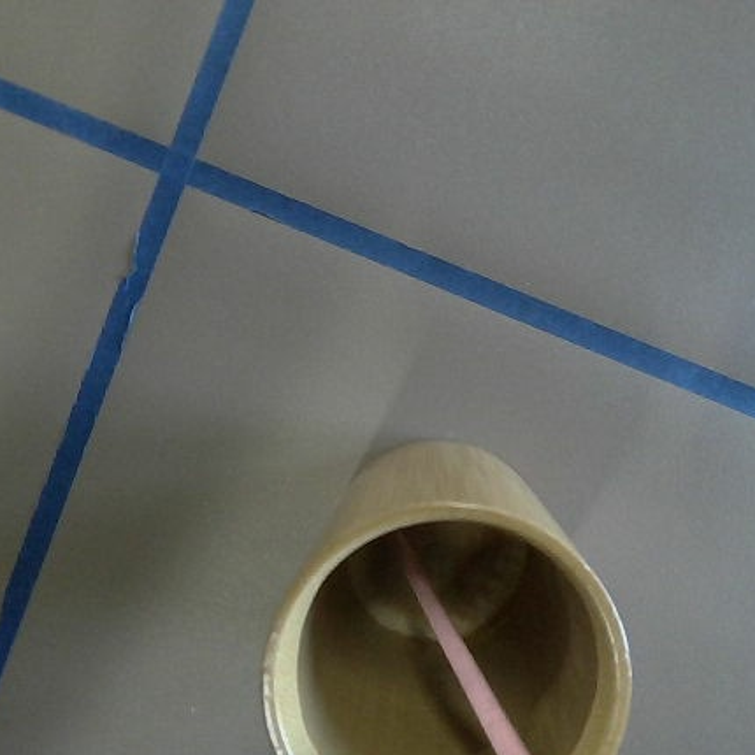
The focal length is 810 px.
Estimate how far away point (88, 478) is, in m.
0.31
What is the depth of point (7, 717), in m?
0.32
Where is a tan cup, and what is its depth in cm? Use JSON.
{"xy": [378, 738], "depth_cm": 22.2}
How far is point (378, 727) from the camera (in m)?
0.23
